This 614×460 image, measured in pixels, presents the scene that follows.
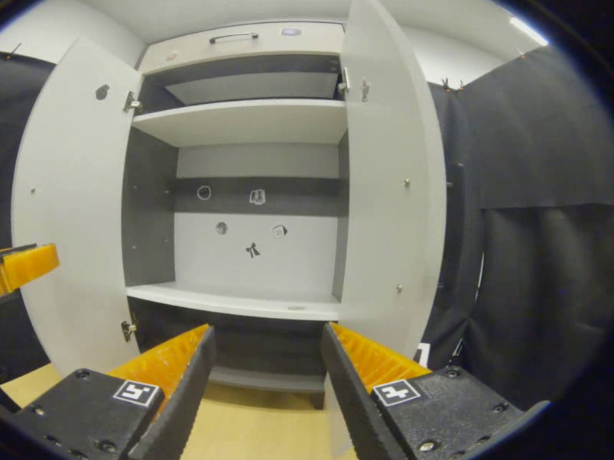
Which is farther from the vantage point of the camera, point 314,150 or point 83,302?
point 314,150

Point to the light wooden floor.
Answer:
[256,441]

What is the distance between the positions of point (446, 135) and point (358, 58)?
88.3cm

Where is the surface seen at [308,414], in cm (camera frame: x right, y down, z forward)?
(3.0, 49.3, 42.7)

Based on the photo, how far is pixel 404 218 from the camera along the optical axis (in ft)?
0.65

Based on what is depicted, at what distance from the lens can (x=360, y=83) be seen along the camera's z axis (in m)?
0.29

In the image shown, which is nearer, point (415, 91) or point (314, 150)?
point (415, 91)

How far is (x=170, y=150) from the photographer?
608mm

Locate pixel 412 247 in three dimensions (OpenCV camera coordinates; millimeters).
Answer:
(83, 15, 180)

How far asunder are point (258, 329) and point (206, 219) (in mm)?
404

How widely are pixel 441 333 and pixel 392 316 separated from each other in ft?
3.62

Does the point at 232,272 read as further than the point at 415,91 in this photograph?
Yes

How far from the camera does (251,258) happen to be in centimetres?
70.7

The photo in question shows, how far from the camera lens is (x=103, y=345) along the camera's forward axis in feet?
1.04

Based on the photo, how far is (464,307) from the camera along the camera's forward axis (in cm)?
97.3

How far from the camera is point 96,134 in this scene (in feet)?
1.00

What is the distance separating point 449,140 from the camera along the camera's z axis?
3.013 ft

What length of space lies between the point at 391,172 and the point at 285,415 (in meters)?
0.60
